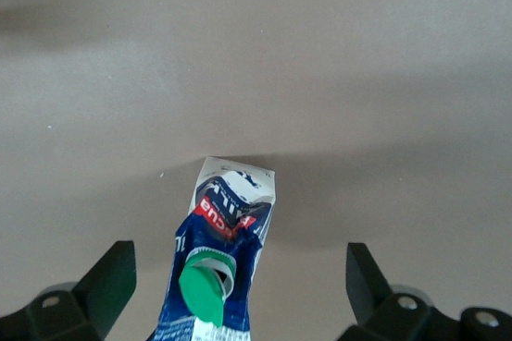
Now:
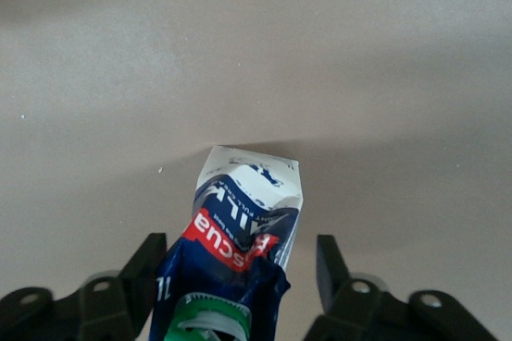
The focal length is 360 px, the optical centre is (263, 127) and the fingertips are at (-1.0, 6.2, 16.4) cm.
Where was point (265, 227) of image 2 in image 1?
[246, 213]
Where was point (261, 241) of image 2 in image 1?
[244, 219]
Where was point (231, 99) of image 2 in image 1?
[223, 119]
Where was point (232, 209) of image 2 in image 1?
[224, 200]
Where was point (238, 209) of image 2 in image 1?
[228, 200]
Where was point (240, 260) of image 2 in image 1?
[229, 232]
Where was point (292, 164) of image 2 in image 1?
[269, 173]
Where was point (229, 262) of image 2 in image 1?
[222, 232]
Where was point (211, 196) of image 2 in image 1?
[210, 189]
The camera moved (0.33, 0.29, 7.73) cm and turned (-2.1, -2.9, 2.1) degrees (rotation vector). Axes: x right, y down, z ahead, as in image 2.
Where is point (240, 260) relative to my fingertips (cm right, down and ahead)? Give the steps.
In image 1: (229, 232)
Lens distortion: small
With the camera's turn undone = (229, 232) rotated by (2.1, 2.9, -2.1) degrees = (251, 218)
Disparity in y = 218 - 260 = -42 px
Pixels from centre = 218 - 127 = 91 px
Depth = (focal length * move down - pixels from centre * move ahead) / disparity = (360 * 0.29 - 91 * 7.73) / (-42) = (104.4 - 703.43) / (-42) = -599.03 / (-42) = 14.3 cm
Right of the camera = (x - centre x) * depth / focal length = (240 - 263) * 14.3 / 360 = -0.9 cm
Down from the camera = (y - centre y) * depth / focal length = (260 - 127) * 14.3 / 360 = 5.3 cm
Offset = (right, down, depth) - fingertips = (-0.9, 5.3, 14.3) - (-1.0, 6.2, 16.4) = (0.1, -0.9, -2.1) cm
Is that point where the fingertips would close? maybe
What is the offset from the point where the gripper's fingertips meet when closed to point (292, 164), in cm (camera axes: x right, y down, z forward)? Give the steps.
In image 1: (269, 173)
Lens distortion: small
With the camera's turn undone = (269, 173) rotated by (2.1, 2.9, -2.1) degrees = (289, 159)
Disparity in y = 159 - 164 = -5 px, too small to triangulate
Depth ~ 29.6 cm
Right of the camera = (x - centre x) * depth / focal length = (292 - 263) * 29.6 / 360 = 2.4 cm
Down from the camera = (y - centre y) * depth / focal length = (164 - 127) * 29.6 / 360 = 3.0 cm
Offset = (right, down, depth) - fingertips = (2.4, 3.0, 29.6) - (-1.0, 6.2, 16.4) = (3.4, -3.2, 13.2) cm
Is that point where the fingertips would close? no
